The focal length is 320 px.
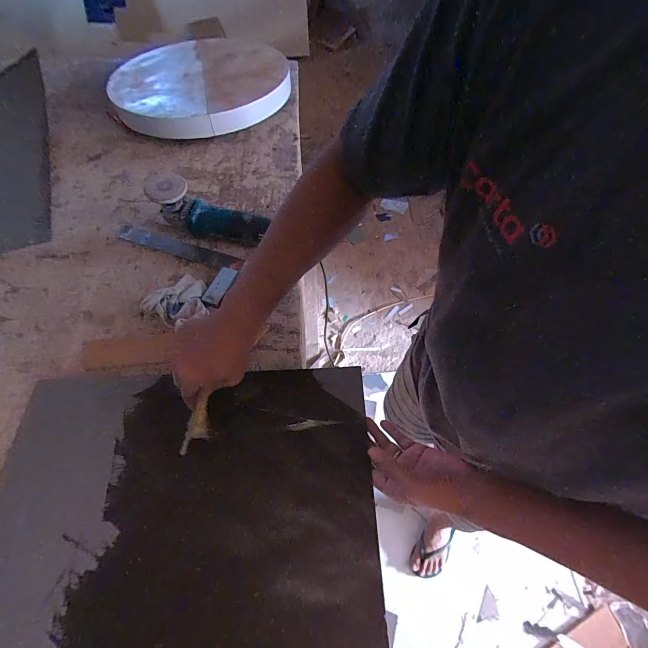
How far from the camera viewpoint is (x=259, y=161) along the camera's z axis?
2.686ft

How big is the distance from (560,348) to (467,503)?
20.1 cm

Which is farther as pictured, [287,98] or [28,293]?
[287,98]

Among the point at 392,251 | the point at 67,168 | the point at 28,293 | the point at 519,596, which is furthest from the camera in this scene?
the point at 392,251

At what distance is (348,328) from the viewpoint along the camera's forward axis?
1.49 m

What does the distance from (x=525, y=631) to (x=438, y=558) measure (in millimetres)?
311

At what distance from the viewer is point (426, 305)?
157.2 centimetres

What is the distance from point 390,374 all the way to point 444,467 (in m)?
0.97

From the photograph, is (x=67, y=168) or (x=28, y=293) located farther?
(x=67, y=168)

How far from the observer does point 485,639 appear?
0.98 metres

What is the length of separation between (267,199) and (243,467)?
0.58 metres

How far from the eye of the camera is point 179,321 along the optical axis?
0.58 meters

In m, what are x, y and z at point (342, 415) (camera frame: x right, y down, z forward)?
(0.028, 0.138, 0.488)

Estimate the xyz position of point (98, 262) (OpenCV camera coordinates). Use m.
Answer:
(-0.467, -0.128, 0.670)

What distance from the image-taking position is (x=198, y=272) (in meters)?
0.67

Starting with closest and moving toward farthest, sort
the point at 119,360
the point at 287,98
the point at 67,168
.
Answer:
the point at 119,360 < the point at 67,168 < the point at 287,98

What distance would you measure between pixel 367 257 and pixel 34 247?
4.446ft

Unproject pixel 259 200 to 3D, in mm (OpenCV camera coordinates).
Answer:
(-151, -290, 758)

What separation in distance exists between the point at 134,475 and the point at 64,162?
74.5 centimetres

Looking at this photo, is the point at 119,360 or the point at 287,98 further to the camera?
the point at 287,98

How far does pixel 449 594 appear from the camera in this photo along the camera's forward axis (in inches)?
41.19

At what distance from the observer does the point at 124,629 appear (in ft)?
1.22

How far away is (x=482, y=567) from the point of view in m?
1.07
